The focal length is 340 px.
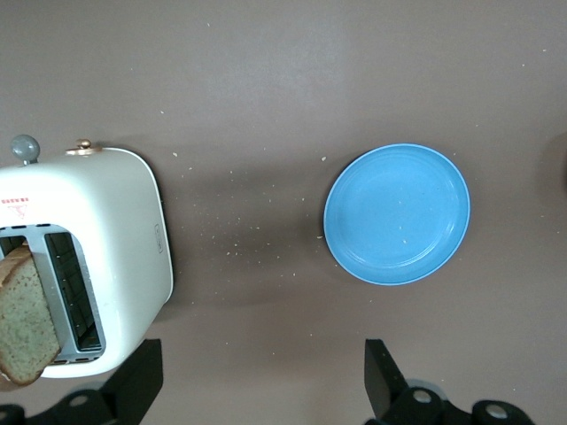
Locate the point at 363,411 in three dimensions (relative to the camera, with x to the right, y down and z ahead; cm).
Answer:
(13.2, 33.2, 58.0)

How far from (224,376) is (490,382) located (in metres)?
0.44

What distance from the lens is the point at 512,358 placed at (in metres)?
0.56

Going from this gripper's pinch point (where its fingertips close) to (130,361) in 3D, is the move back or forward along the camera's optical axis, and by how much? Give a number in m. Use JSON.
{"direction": "back", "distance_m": 0.036}

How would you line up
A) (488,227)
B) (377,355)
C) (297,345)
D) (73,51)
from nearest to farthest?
(377,355) < (73,51) < (488,227) < (297,345)

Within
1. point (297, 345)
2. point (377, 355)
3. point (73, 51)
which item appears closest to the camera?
point (377, 355)

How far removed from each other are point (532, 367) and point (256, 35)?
25.99 inches

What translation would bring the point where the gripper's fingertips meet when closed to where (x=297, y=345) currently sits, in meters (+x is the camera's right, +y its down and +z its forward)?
(0.028, 0.142, 0.377)

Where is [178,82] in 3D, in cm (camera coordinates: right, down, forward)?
(-13.6, -16.8, 43.0)

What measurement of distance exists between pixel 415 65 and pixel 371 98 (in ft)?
0.22

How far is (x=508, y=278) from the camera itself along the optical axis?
0.52 m

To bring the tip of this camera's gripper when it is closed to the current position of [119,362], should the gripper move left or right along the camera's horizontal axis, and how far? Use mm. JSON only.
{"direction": "left", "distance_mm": 166}

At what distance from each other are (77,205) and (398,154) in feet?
1.22

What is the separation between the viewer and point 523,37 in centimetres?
42.5

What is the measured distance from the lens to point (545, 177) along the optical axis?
1.556ft

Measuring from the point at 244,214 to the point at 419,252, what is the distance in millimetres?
256

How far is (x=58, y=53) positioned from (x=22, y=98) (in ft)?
0.25

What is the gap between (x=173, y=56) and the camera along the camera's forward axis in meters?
0.42

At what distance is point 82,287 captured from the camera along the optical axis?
0.36m

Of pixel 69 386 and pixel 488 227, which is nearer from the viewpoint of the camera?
pixel 488 227

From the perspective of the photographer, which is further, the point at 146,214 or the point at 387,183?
the point at 387,183

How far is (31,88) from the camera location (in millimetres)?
428

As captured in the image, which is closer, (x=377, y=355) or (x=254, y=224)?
(x=377, y=355)

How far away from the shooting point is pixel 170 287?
1.604 ft

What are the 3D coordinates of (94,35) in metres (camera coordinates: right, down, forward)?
(-0.233, -0.219, 0.413)

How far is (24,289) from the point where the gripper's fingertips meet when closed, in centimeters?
27.1

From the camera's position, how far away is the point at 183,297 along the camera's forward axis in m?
0.51
